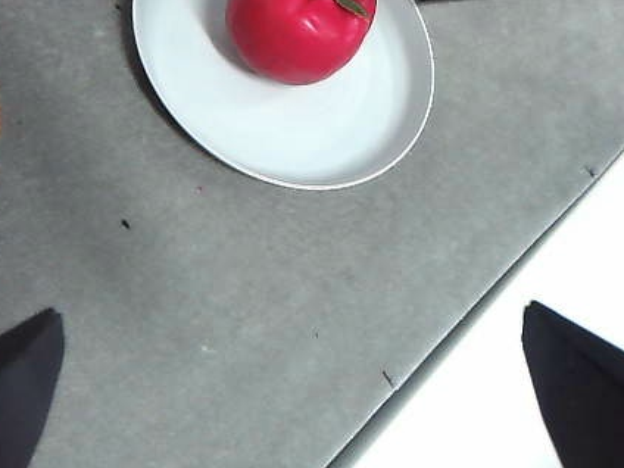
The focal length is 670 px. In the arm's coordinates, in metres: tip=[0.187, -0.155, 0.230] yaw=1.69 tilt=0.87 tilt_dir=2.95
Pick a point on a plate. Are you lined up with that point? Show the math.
Plate: pixel (286, 140)
Spot straight below the gripper: (142, 423)
Gap right in the image ~ 0.065 m
Gap up in the image ~ 0.150 m
Image right, in the arm's axes = (cos(yaw), sin(yaw)) = (cos(1.69), sin(1.69)) = (-0.119, 0.993)
Image up, in the arm's axes = (-sin(yaw), cos(yaw)) = (-0.993, -0.119)
Move = gap right * image right + gap up * image up = 0.065 * (-0.119, 0.993) + 0.150 * (-0.993, -0.119) = (-0.157, 0.047) m
Target = tip + move = (0.187, -0.155) + (-0.157, 0.047) = (0.030, -0.108) m
Length of the move = sqrt((-0.157)**2 + 0.047**2) = 0.164 m
Lined up (within 0.02 m)? 0.164 >= 0.02, so no
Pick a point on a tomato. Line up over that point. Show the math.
Tomato: pixel (300, 9)
Spot straight below the gripper: (142, 423)
Gap right in the image ~ 0.052 m
Gap up in the image ~ 0.192 m
Image right, in the arm's axes = (cos(yaw), sin(yaw)) = (cos(1.69), sin(1.69)) = (-0.119, 0.993)
Image up, in the arm's axes = (-sin(yaw), cos(yaw)) = (-0.993, -0.119)
Move = gap right * image right + gap up * image up = 0.052 * (-0.119, 0.993) + 0.192 * (-0.993, -0.119) = (-0.197, 0.029) m
Target = tip + move = (0.187, -0.155) + (-0.197, 0.029) = (-0.010, -0.126) m
Length of the move = sqrt((-0.197)**2 + 0.029**2) = 0.199 m
Already lined up (within 0.02 m)? 0.199 >= 0.02, so no
